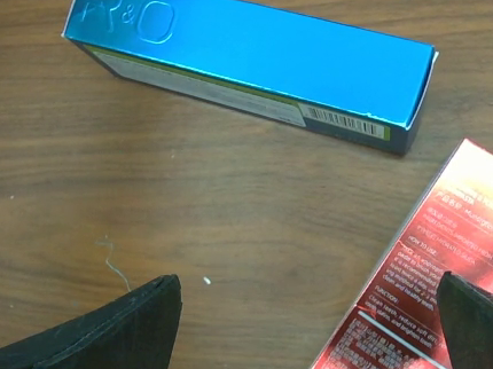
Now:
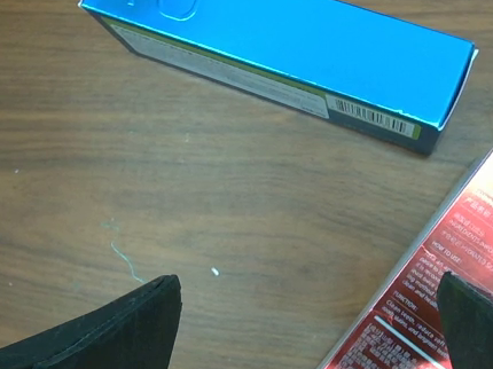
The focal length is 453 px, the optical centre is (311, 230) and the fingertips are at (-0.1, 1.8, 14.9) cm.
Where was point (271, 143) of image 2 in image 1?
[253, 154]
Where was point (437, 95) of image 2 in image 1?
[402, 98]
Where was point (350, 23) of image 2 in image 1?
[316, 35]
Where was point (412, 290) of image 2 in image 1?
[392, 284]
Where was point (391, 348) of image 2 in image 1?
[376, 341]
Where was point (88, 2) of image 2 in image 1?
[71, 32]
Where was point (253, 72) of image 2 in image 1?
[230, 87]
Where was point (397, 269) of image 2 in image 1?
[377, 265]
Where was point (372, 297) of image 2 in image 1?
[356, 294]
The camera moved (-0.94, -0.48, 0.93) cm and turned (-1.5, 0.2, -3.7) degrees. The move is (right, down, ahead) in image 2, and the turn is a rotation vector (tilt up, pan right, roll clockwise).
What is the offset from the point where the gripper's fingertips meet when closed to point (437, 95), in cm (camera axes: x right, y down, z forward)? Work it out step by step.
Match in image 1: (402, 98)
Lens distortion: small
Corrected for the turn = (402, 98) rotated by (1.5, -0.2, 3.7) degrees = (410, 91)
Shift in x = 410 - 437 = -27 px
Pixels from centre = 410 - 311 = 99 px
Depth = (focal length · move right - pixels from centre · move ahead) / shift = (453 · (-0.94) - 99 · 0.93) / (-27) = (-425.82 - 92.07) / (-27) = -517.89 / (-27) = 19.2 cm
Right of the camera = (x - centre x) · depth / focal length = (437 - 311) · 19.2 / 453 = 5.3 cm
Down from the camera = (y - centre y) · depth / focal length = (95 - 230) · 19.2 / 453 = -5.7 cm
Offset = (right, down, depth) - fingertips = (5.3, -5.7, 19.2) - (-0.1, 1.8, 14.9) = (5.4, -7.5, 4.3) cm
Is that point where the fingertips would close? no
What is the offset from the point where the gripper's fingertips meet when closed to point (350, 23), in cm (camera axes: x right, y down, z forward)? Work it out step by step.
Match in image 1: (316, 35)
Lens distortion: small
Corrected for the turn = (316, 35) rotated by (1.5, -0.2, 3.7) degrees = (328, 21)
Shift in x = 328 - 350 = -22 px
Pixels from centre = 328 - 311 = 17 px
Depth = (focal length · move right - pixels from centre · move ahead) / shift = (453 · (-0.94) - 17 · 0.93) / (-22) = (-425.82 - 15.81) / (-22) = -441.63 / (-22) = 20.1 cm
Right of the camera = (x - centre x) · depth / focal length = (350 - 311) · 20.1 / 453 = 1.7 cm
Down from the camera = (y - centre y) · depth / focal length = (23 - 230) · 20.1 / 453 = -9.2 cm
Offset = (right, down, depth) - fingertips = (1.7, -9.2, 20.1) - (-0.1, 1.8, 14.9) = (1.8, -11.0, 5.2) cm
Is that point where the fingertips would close? no
